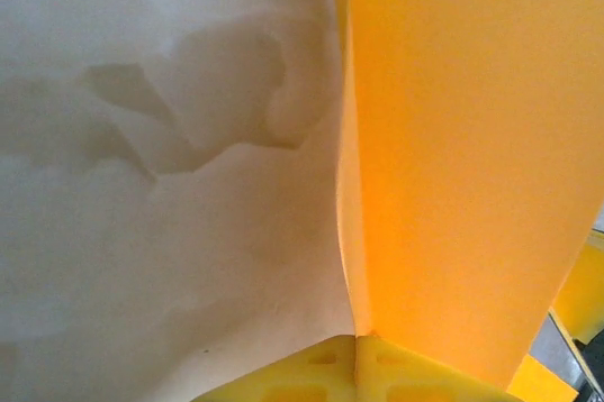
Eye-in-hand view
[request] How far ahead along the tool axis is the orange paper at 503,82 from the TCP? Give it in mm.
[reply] 34
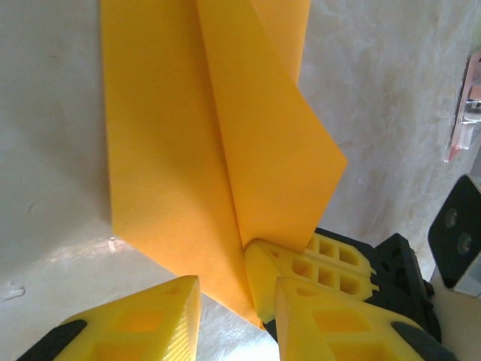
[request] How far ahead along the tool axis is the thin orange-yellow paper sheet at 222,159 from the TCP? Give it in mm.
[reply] 57
